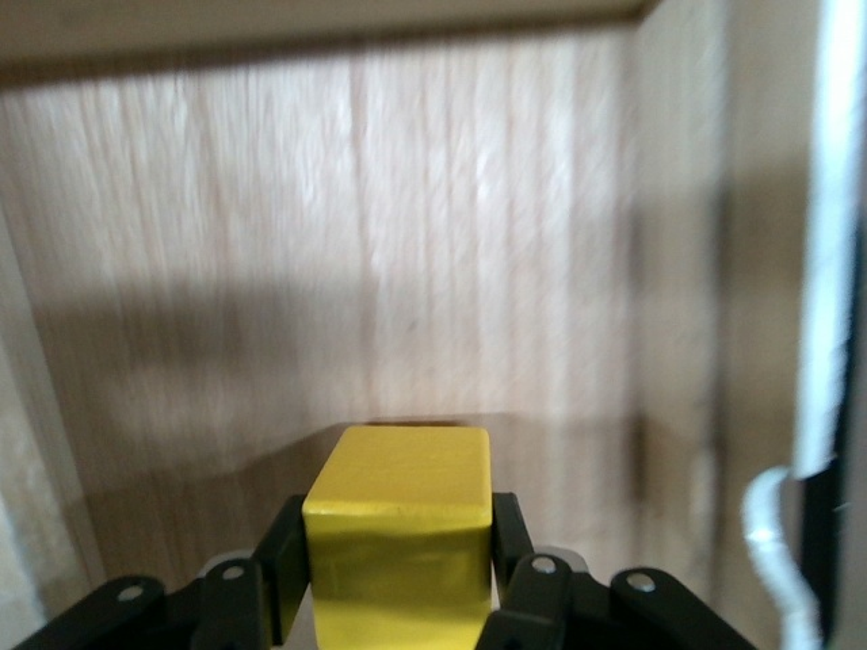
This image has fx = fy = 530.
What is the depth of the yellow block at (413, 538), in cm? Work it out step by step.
Physical size ≈ 4.7 cm
Edge pixels: (308, 538), (489, 538)
Size in the image = 489 - 308 = 181 px
Distance = focal length × physical size / size in the image = 530 × 4.7 / 181 = 13.8 cm
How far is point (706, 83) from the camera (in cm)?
14.1
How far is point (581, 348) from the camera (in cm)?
18.5
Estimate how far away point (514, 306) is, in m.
0.181
